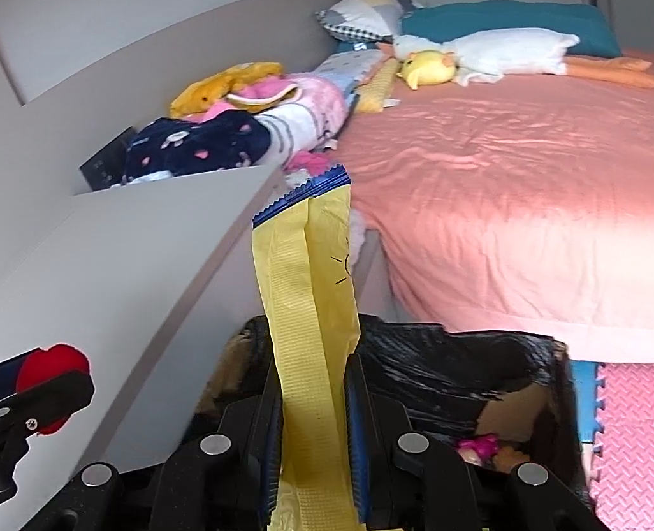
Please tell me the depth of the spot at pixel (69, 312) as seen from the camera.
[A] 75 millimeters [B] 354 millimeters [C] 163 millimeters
[B] 354 millimeters
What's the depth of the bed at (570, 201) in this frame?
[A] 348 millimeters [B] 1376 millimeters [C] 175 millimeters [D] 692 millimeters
[D] 692 millimeters
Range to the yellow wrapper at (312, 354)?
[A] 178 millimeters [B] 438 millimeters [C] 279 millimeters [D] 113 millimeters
[D] 113 millimeters
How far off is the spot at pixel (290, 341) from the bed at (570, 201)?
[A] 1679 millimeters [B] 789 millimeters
[B] 789 millimeters
